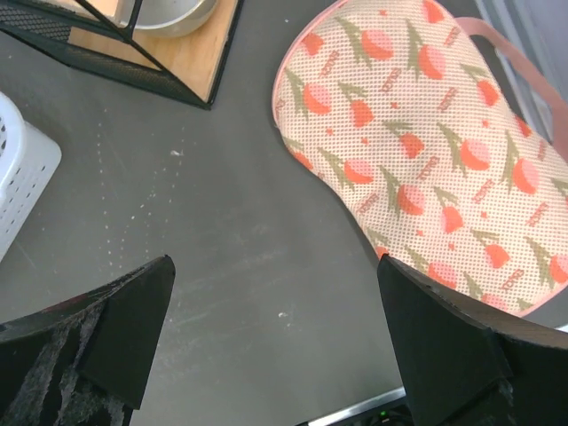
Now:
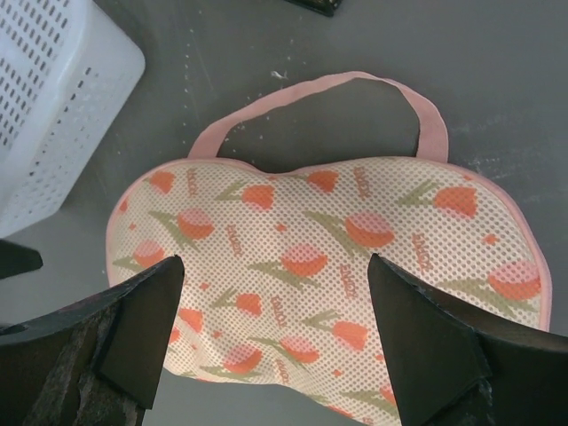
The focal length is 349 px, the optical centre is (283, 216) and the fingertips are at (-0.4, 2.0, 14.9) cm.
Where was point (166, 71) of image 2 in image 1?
[81, 157]
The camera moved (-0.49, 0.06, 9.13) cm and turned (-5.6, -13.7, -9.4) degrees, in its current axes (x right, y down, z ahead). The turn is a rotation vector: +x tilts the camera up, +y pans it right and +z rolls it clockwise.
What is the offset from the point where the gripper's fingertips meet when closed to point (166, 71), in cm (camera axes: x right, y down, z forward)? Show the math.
Match in image 1: (81, 157)
Lens distortion: small
Corrected for the turn = (81, 157) rotated by (5.6, 13.7, 9.4) degrees = (191, 105)
Disparity in y = 105 − 71 = 34 px
Pixels from centre = 105 − 216 = -111 px
Depth = (focal length × move down − pixels from centre × move ahead) / disparity = (349 × 0.06 − (-111) × 9.13) / 34 = (20.94 − (-1013.43)) / 34 = 1034.37 / 34 = 30.4 cm
Right of the camera ≈ -10.3 cm
Down from the camera ≈ -12.7 cm
From the fingertips = (right, down, depth) − fingertips = (-10.3, -12.7, 30.4) − (-0.4, 2.0, 14.9) = (-9.9, -14.7, 15.5) cm
Between the fingers? no
